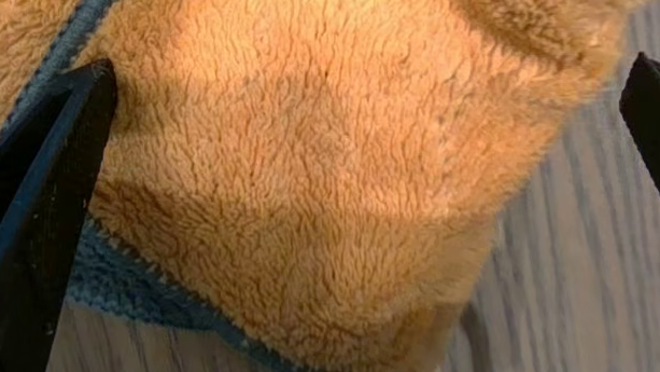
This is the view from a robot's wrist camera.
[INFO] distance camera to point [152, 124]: 12.5 centimetres.
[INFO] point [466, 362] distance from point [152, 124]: 11.8 centimetres.
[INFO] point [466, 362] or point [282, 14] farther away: Point [466, 362].
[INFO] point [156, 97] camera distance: 12.4 centimetres.
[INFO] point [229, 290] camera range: 13.8 centimetres.
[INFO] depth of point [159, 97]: 12.4 centimetres.
